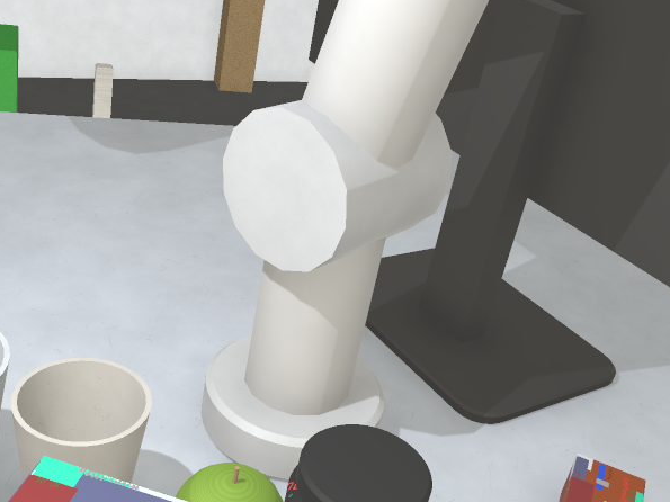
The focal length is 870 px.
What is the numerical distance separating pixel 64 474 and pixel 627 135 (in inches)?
16.63

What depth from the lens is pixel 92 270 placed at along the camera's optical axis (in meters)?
0.723

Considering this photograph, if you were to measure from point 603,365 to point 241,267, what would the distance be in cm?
31.7

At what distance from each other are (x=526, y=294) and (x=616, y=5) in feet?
1.044

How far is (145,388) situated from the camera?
46.7 centimetres

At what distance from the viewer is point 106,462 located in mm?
435

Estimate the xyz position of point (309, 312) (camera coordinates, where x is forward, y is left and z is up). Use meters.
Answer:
(0.519, 0.015, -0.037)

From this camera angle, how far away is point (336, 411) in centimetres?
56.7

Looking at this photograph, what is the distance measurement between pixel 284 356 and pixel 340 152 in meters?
0.149

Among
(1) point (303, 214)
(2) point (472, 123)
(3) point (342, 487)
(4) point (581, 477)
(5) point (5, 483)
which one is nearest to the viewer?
(3) point (342, 487)

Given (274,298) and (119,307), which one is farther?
(119,307)

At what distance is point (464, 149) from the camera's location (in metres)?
0.677

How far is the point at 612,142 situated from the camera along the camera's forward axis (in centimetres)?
59.8

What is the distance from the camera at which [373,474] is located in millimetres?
409

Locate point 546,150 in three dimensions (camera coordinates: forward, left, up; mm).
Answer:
(645, -156, 74)

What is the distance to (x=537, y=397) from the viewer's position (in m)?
0.665

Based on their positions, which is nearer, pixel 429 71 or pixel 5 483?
pixel 429 71
